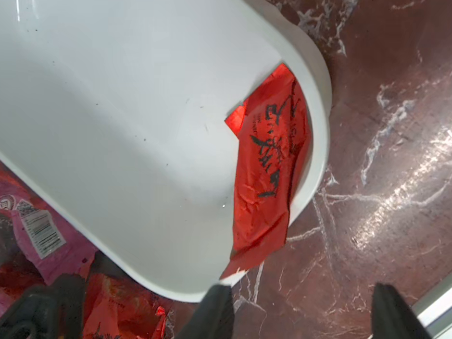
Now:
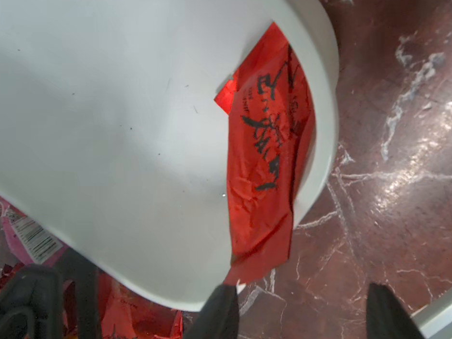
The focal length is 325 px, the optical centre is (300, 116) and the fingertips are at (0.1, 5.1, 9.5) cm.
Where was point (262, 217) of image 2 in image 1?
[262, 217]
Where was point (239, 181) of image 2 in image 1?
[245, 188]
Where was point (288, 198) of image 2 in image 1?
[286, 202]
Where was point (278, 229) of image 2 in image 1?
[276, 226]
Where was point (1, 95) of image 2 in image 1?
[35, 100]
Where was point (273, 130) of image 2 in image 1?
[276, 149]
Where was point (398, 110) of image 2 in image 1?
[377, 143]
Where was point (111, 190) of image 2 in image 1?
[124, 192]
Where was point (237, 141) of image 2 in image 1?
[245, 155]
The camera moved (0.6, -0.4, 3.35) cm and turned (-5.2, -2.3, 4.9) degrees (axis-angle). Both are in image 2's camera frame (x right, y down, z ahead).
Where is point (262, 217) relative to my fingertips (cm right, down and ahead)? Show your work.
Same point in image 1: (262, 217)
Lens distortion: small
Corrected for the turn = (262, 217) rotated by (5.2, 2.3, -4.9) degrees = (283, 187)
Parallax in y = 187 - 217 = -30 px
Pixels from centre = 187 - 116 = 71 px
Depth = (focal length × move down - pixels from centre × move ahead) / parallax = (325 × (-0.4) - 71 × 3.35) / (-30) = (-130 - 237.85) / (-30) = -367.85 / (-30) = 12.3 cm
Right of the camera ≈ -1.4 cm
Down from the camera ≈ 3.6 cm
From the fingertips = (right, down, depth) - fingertips = (-1.4, 3.6, 12.3) - (0.1, 5.1, 9.5) = (-1.5, -1.5, 2.8) cm
Is that point where the fingertips would close? no
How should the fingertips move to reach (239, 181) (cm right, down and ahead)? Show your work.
Same point in image 1: (245, 188)
Lens distortion: small
Corrected for the turn = (245, 188) rotated by (5.2, 2.3, -4.9) degrees = (264, 161)
Parallax in x = 264 - 239 = 25 px
Pixels from centre = 264 - 300 = -36 px
Depth = (focal length × move right - pixels from centre × move ahead) / parallax = (325 × 0.6 - (-36) × 3.35) / 25 = (195 - (-120.6)) / 25 = 315.6 / 25 = 12.6 cm
Right of the camera = (x - centre x) × depth / focal length = (239 - 300) × 12.6 / 325 = -2.4 cm
Down from the camera = (y - centre y) × depth / focal length = (181 - 116) × 12.6 / 325 = 2.5 cm
From the fingertips = (right, down, depth) - fingertips = (-2.4, 2.5, 12.6) - (0.1, 5.1, 9.5) = (-2.5, -2.6, 3.1) cm
Is that point where the fingertips would close? no
